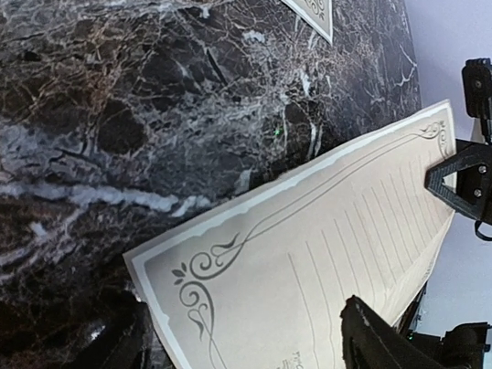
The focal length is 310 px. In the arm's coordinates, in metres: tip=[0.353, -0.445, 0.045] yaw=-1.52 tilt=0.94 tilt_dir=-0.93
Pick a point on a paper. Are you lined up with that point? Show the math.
Paper: pixel (245, 286)
Where the gripper would land if lowered straight down: (196, 296)
Gap right in the image ~ 0.026 m
Gap up in the image ~ -0.002 m
Image right, in the arm's axes = (cos(yaw), sin(yaw)) = (cos(-1.52), sin(-1.52)) = (0.051, -0.999)
Image up, in the arm's axes = (-sin(yaw), cos(yaw)) = (0.999, 0.051)
Move = gap right * image right + gap up * image up = 0.026 * (0.051, -0.999) + (-0.002) * (0.999, 0.051) = (-0.001, -0.026) m
Goal = tip + move = (0.353, -0.445) + (-0.001, -0.026) = (0.352, -0.471) m
Length of the move = sqrt((-0.001)**2 + (-0.026)**2) = 0.026 m
Lined up (within 0.02 m)? 0.026 >= 0.02, so no
